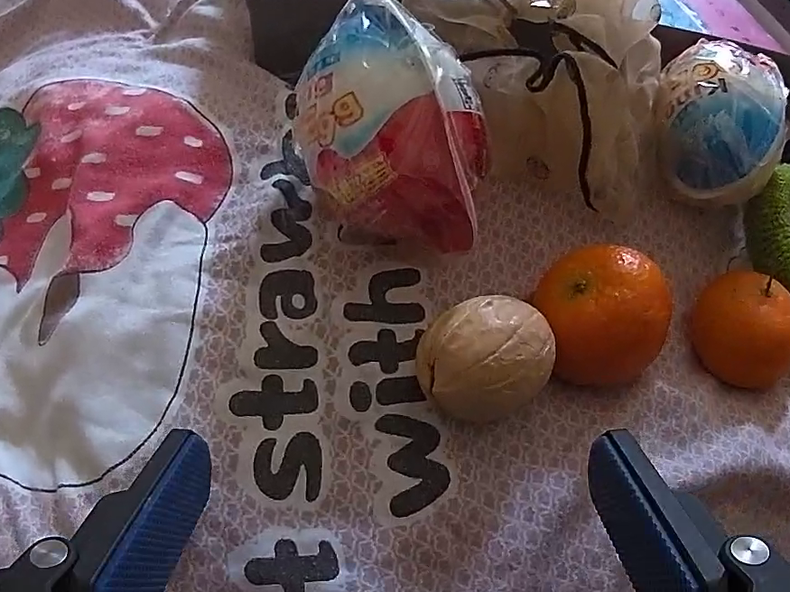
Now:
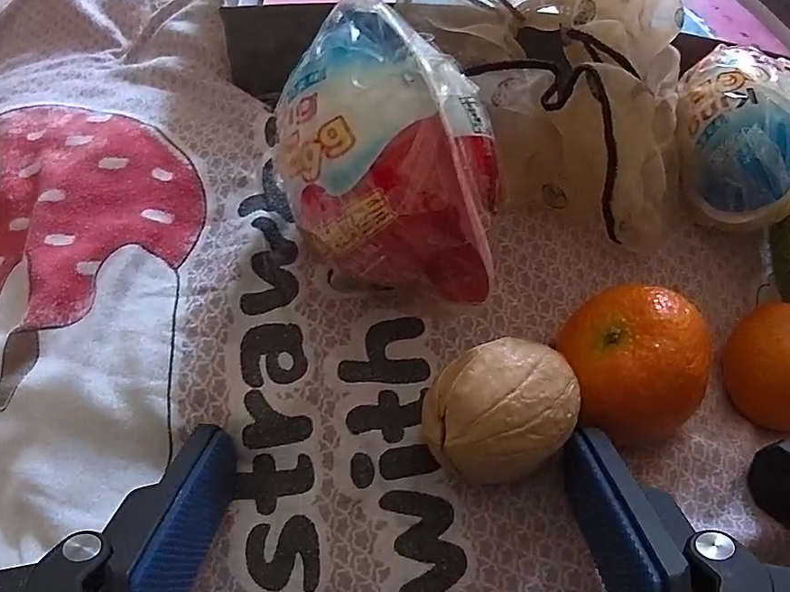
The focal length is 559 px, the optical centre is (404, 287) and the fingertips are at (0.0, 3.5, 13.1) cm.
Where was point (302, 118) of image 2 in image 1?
[319, 93]
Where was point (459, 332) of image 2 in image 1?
[451, 283]
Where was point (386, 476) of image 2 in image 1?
[382, 401]
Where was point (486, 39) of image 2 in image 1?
[481, 29]
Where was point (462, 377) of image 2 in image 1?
[451, 334]
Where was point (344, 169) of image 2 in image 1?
[354, 135]
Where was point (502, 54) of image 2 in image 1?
[495, 43]
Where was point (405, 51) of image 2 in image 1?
[408, 39]
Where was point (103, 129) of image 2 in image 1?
[139, 101]
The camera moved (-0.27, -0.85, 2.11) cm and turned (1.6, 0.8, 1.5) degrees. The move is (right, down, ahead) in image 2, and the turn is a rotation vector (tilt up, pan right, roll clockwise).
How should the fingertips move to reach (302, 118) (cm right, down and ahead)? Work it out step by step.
In image 1: (319, 93)
Lens distortion: small
With the camera's turn undone = (319, 93) rotated by (-1.6, -0.8, -1.5) degrees = (307, 112)
Shift in y = 112 - 118 = -6 px, too small to triangulate
Depth ≈ 11.6 cm
Right of the camera ≈ -2.2 cm
Down from the camera ≈ -3.7 cm
Offset = (right, down, depth) - fingertips = (-2.2, -3.7, 11.6) - (0.0, 3.5, 13.1) = (-2.2, -7.2, -1.5) cm
If I closed now, would that point be between the fingertips? no
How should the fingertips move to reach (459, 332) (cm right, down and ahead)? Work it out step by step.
In image 1: (451, 283)
Lens distortion: small
With the camera's turn undone = (451, 283) rotated by (-1.6, -0.8, -1.5) degrees = (443, 297)
Shift in y = 297 - 332 = -35 px
Pixels from centre = 297 - 287 = 10 px
Depth = (focal length * move down - pixels from centre * move ahead) / shift = (559 * (-0.85) - 10 * 2.11) / (-35) = (-475.15 - 21.1) / (-35) = -496.25 / (-35) = 14.2 cm
Right of the camera = (x - centre x) * depth / focal length = (459 - 404) * 14.2 / 559 = 1.4 cm
Down from the camera = (y - centre y) * depth / focal length = (332 - 287) * 14.2 / 559 = 1.1 cm
Offset = (right, down, depth) - fingertips = (1.4, 1.1, 14.2) - (0.0, 3.5, 13.1) = (1.4, -2.4, 1.1) cm
If I closed now, would that point be between the fingertips? no
